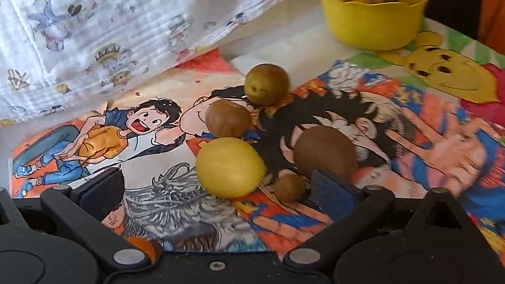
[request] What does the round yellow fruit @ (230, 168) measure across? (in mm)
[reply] 59
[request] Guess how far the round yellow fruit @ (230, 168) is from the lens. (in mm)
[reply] 250
